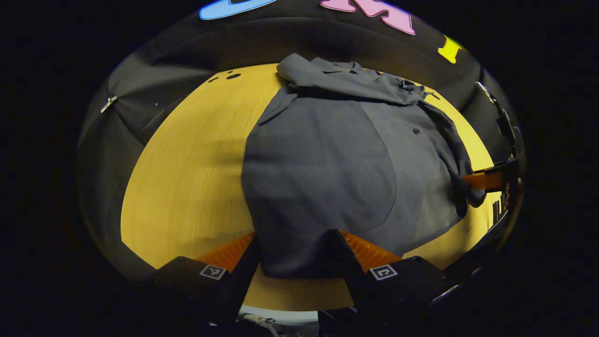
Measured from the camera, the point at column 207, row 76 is 42.0 cm away.
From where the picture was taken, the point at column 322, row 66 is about 34.7 cm away.
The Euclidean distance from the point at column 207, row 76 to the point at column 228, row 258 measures 71.9 cm.
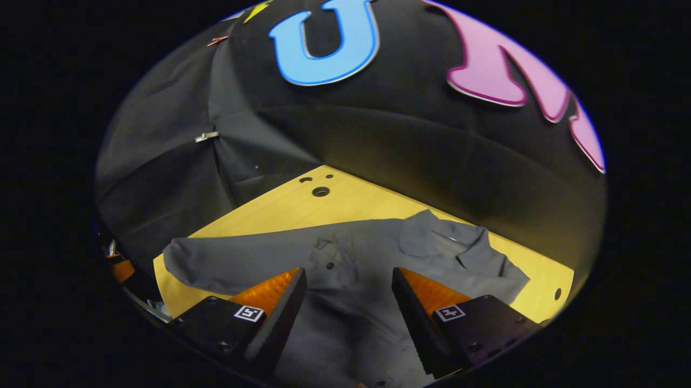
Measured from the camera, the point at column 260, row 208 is 51.1 cm away.
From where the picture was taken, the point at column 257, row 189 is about 83.1 cm away.
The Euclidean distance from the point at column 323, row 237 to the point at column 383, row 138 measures 28.2 cm.
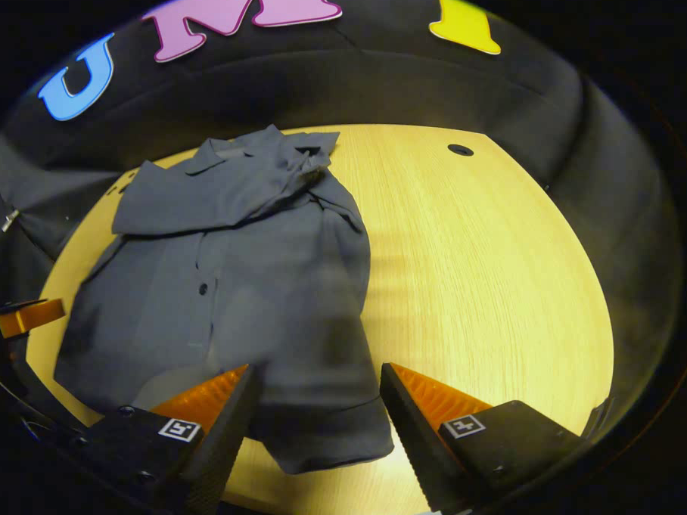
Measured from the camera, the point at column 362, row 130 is 48.8 cm away.
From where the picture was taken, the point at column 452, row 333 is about 20.7 cm away.
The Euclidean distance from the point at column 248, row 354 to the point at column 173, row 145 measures 64.9 cm.
